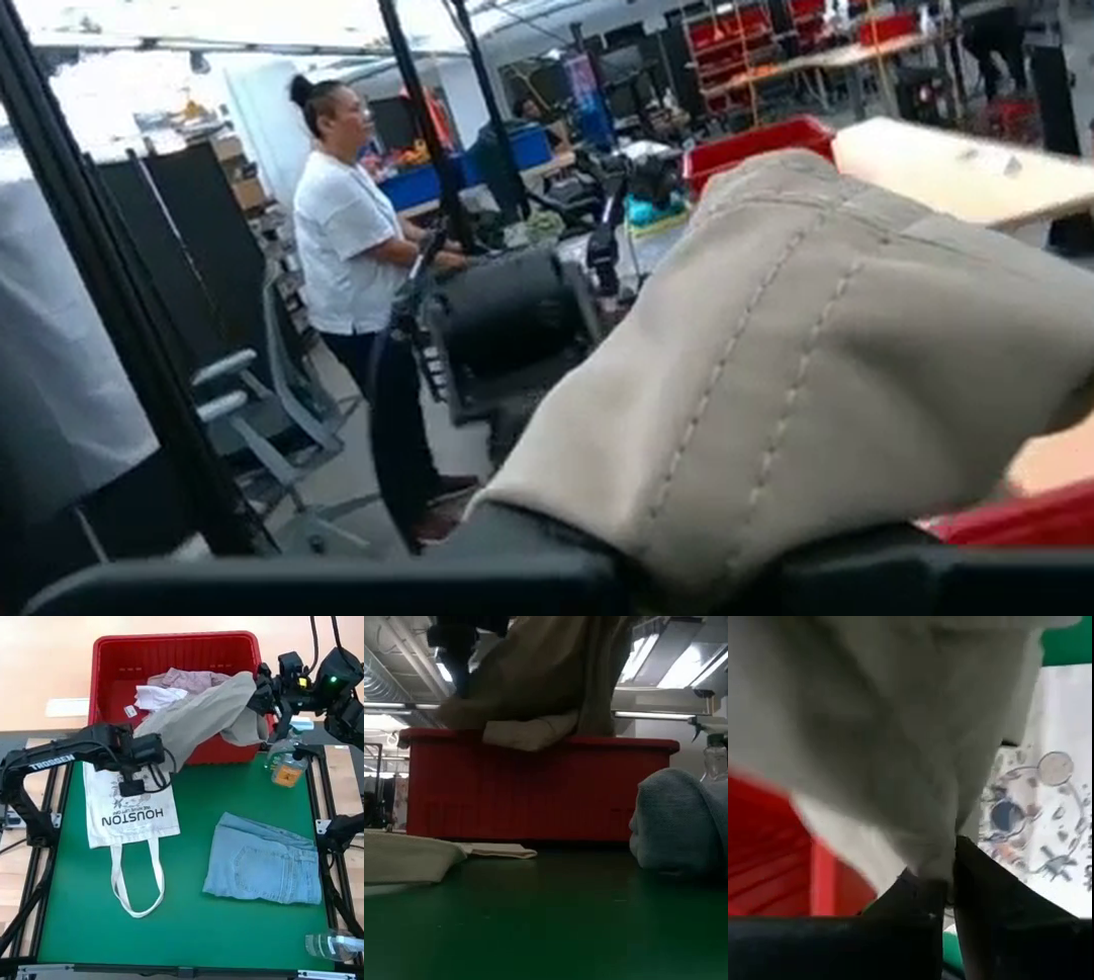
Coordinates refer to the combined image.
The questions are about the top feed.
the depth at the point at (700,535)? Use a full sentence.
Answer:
The depth of the point at (700,535) is 6.2 cm.
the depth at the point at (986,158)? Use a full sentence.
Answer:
The depth of the point at (986,158) is 211.1 cm.
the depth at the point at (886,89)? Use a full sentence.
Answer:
The depth of the point at (886,89) is 423.3 cm.
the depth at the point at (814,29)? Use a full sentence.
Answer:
The depth of the point at (814,29) is 452.9 cm.
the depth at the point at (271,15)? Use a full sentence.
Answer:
The depth of the point at (271,15) is 431.8 cm.
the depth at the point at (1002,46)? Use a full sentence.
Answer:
The depth of the point at (1002,46) is 387.6 cm.
